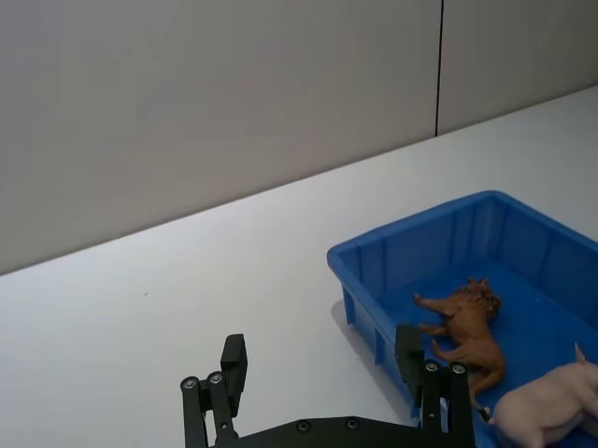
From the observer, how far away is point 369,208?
0.465 meters

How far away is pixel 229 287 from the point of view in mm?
371

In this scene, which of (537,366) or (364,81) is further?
(364,81)

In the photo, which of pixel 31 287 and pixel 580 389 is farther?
pixel 31 287

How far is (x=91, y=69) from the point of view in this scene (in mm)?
389

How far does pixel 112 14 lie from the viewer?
0.380m

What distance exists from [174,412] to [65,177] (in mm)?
306

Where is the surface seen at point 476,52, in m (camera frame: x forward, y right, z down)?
(0.583, 0.280, -0.265)

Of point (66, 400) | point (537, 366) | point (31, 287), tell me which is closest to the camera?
point (537, 366)

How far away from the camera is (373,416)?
0.249 meters

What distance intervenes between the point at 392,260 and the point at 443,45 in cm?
40.7

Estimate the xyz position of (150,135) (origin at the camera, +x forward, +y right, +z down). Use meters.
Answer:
(0.444, -0.181, -0.100)

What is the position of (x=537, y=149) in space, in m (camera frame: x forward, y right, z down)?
(0.542, 0.352, -0.102)

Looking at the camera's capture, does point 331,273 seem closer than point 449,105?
Yes

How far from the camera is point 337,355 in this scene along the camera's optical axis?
0.294 m

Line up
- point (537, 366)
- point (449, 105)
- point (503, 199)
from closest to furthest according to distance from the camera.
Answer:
point (537, 366) < point (503, 199) < point (449, 105)

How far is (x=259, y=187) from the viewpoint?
53.8 cm

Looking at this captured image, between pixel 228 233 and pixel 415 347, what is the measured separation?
321mm

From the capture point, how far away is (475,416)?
230mm

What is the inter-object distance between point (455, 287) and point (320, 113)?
0.309 m

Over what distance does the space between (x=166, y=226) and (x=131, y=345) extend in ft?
0.618

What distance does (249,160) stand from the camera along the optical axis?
1.685 ft
